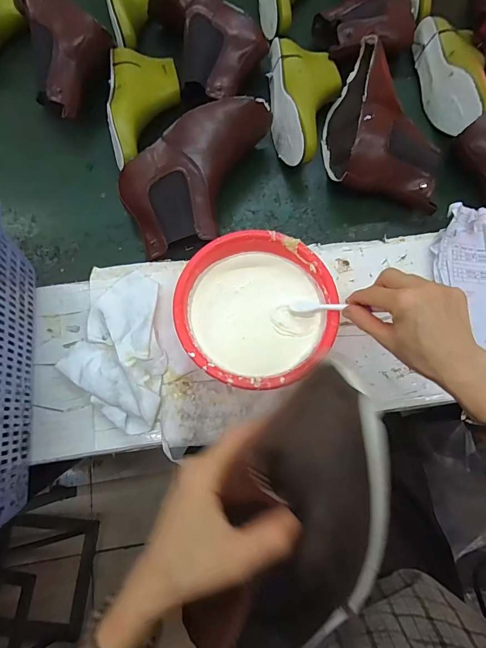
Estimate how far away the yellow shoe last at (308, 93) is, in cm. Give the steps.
Edges: (289, 39), (289, 166)
Physical span ≈ 21.0 cm
Span in pixels = 166 − 39 = 127 px
Focal length ≈ 350 px
Depth = focal length × physical span / span in pixels = 350 × 21.0 / 127 = 57.9 cm
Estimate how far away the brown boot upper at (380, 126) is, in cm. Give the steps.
Edges: (376, 35), (376, 194)
Physical span ≈ 25.1 cm
Span in pixels = 194 − 35 = 159 px
Depth = focal length × physical span / span in pixels = 350 × 25.1 / 159 = 55.3 cm
